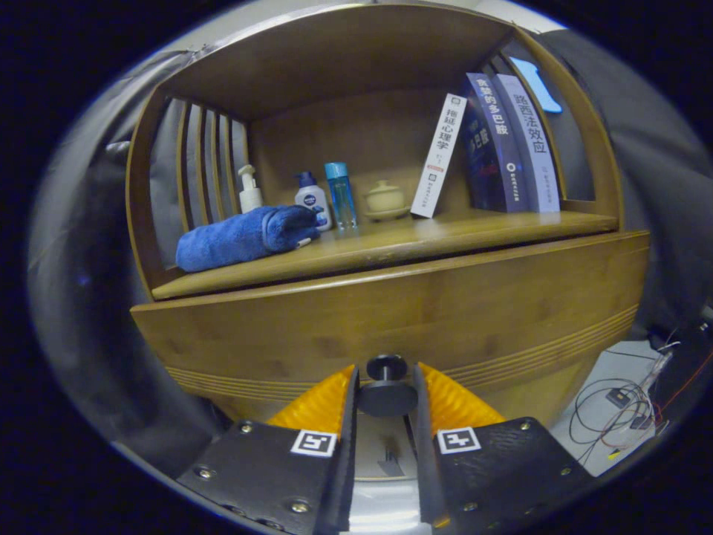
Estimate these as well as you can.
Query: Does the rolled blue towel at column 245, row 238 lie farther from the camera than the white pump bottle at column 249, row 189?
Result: nope
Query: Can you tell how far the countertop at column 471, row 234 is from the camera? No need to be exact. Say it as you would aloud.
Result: one hundred sixty-five millimetres
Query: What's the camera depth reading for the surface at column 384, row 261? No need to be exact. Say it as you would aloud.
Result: one hundred seventy-one millimetres
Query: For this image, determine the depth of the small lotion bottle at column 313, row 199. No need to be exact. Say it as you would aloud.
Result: four hundred forty-three millimetres
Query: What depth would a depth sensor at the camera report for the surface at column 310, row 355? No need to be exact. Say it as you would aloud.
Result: one hundred fifty-eight millimetres
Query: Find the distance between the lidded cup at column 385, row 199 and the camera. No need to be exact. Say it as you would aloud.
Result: four hundred millimetres
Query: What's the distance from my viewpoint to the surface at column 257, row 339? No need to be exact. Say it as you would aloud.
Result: one hundred sixty-one millimetres
